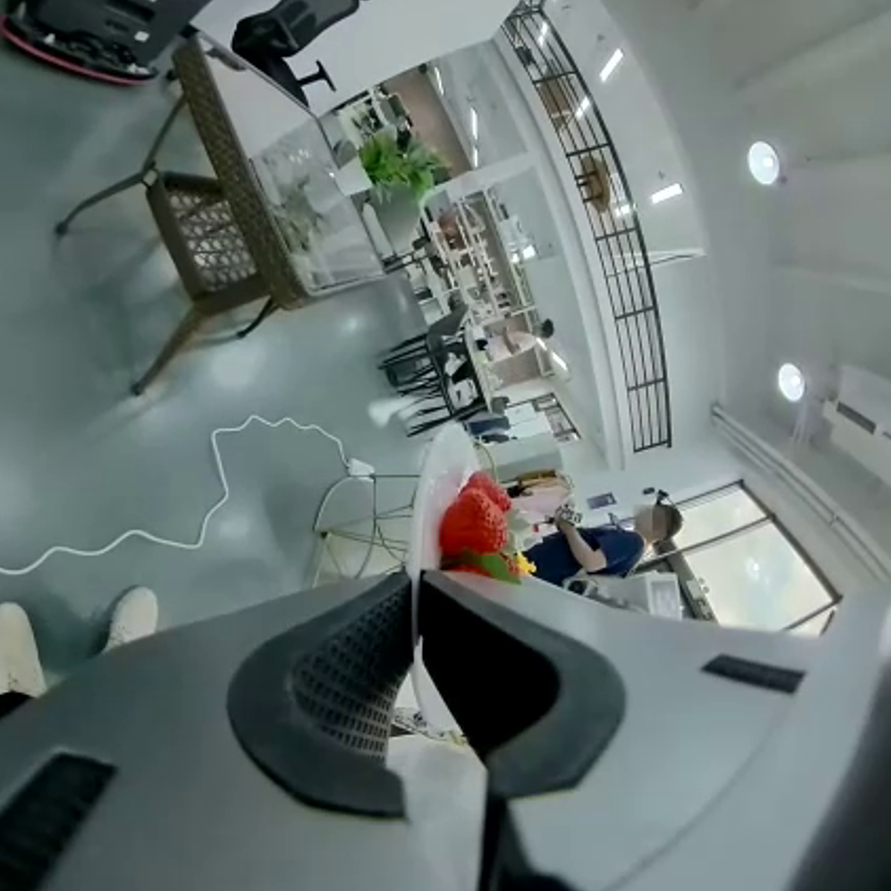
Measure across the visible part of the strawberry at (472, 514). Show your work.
Actual span ≈ 2.7 cm
Endpoints: (472, 488), (472, 550)
Span in the image = 550 - 488 = 62 px
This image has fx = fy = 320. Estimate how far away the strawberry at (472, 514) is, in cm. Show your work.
Depth = focal length * actual span / span in the image = 320 * 2.7 / 62 = 13.9 cm
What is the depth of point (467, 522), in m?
0.131
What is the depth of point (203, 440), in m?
0.921
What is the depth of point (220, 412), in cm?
101.8
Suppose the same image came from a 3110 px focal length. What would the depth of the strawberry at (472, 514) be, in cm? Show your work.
Depth = focal length * actual span / span in the image = 3110 * 2.7 / 62 = 135.4 cm
